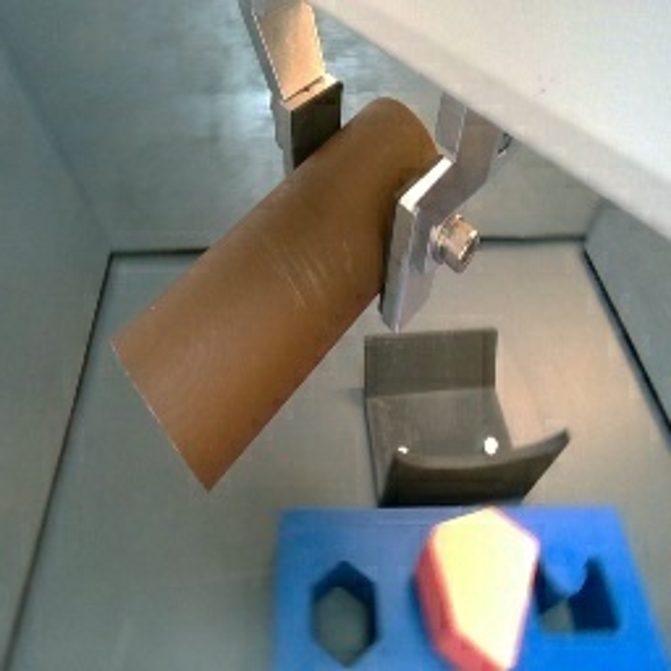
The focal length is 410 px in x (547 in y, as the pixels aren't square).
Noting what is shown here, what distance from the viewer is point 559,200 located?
47.0 cm

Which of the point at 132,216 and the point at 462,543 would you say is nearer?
the point at 462,543

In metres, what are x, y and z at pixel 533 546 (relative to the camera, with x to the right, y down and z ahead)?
(0.107, 0.082, 0.212)

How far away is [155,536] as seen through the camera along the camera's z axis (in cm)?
30.3

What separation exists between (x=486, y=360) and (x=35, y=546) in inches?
14.61

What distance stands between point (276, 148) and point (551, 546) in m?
0.36

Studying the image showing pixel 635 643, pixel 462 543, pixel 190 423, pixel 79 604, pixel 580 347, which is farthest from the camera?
pixel 580 347

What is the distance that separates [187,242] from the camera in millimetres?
433

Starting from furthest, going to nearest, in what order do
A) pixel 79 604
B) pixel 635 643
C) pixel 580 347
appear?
pixel 580 347 > pixel 79 604 > pixel 635 643

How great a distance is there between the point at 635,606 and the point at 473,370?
6.53 inches

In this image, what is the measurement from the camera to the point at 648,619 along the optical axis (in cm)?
24.5

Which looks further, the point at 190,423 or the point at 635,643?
the point at 635,643

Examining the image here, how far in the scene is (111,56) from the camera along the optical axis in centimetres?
40.7

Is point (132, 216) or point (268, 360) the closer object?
point (268, 360)

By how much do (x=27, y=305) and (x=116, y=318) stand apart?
0.07 metres

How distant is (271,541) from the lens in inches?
12.03

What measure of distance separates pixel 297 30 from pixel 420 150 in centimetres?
4.9

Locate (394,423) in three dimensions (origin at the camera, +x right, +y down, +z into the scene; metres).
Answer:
(0.057, 0.054, 0.349)

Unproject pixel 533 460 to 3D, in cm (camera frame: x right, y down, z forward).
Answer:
(14.3, 6.3, 28.3)

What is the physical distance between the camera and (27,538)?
0.29m

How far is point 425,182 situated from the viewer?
113mm

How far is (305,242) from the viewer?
0.12 meters

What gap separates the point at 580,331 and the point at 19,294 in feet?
1.70
